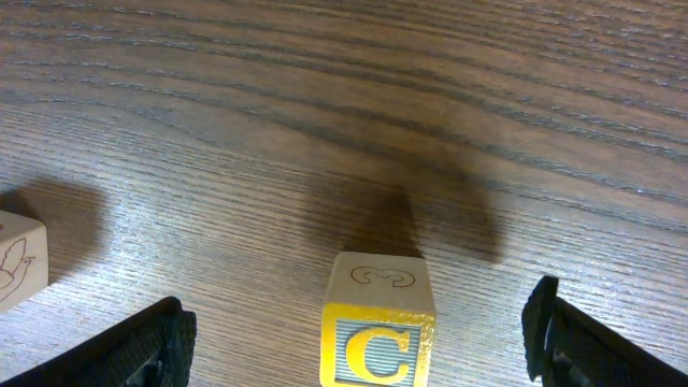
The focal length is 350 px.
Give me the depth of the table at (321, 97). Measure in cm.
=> 10 cm
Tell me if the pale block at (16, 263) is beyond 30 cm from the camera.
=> No
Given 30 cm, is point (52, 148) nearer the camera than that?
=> Yes
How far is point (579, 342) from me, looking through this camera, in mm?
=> 76 mm
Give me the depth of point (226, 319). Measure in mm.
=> 135 mm
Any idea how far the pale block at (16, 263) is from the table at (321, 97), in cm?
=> 12 cm
